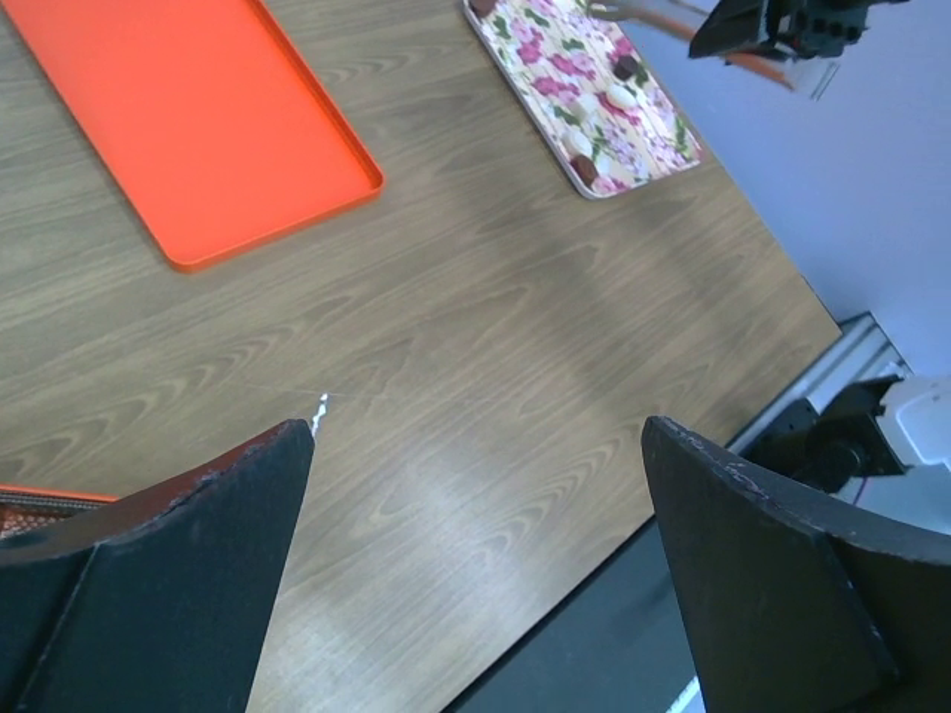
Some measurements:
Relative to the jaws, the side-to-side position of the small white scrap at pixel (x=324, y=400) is 12.0 centimeters to the left.
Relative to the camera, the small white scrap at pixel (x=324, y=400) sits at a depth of 45.7 centimeters.
